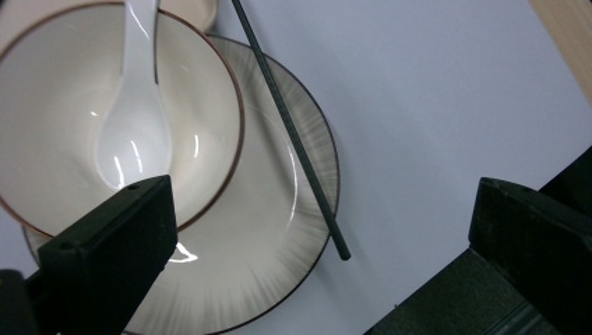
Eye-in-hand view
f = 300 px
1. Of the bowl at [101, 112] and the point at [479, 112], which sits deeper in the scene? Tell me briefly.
The farther one is the point at [479, 112].
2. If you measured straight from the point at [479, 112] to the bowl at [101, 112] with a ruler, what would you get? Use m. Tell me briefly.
Around 0.272 metres, point to point.
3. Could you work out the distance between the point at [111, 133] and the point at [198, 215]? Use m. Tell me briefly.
0.082 metres or so.
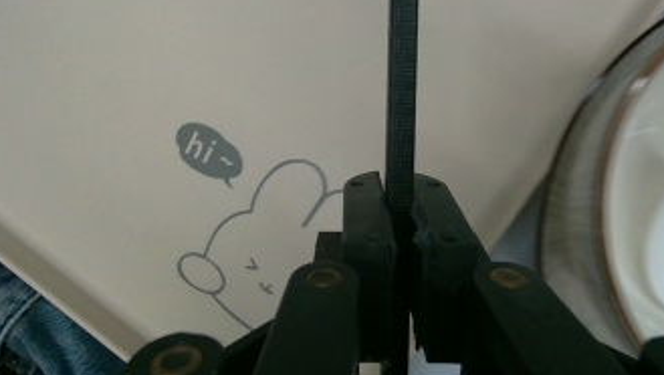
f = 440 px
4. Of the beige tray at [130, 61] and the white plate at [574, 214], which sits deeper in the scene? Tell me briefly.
The farther one is the beige tray.
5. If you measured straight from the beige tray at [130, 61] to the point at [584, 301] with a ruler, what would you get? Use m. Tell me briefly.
Around 0.194 metres, point to point.
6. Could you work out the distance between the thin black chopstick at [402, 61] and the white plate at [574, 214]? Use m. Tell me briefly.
0.069 metres or so.
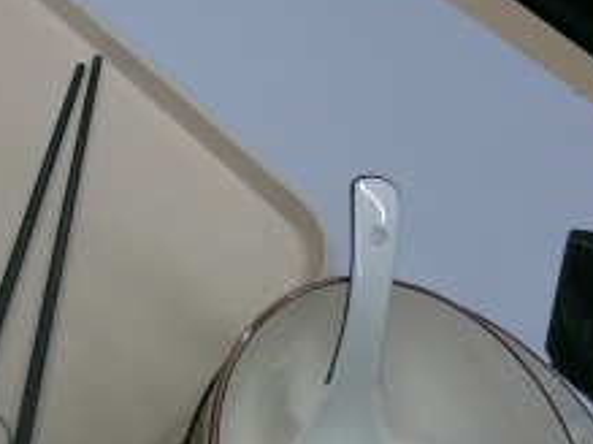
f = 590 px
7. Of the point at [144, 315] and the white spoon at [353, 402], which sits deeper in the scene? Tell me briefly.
The farther one is the point at [144, 315].
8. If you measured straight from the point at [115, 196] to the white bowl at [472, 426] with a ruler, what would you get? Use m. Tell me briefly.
Around 0.170 metres, point to point.
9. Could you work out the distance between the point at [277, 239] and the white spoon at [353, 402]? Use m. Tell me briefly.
0.095 metres or so.
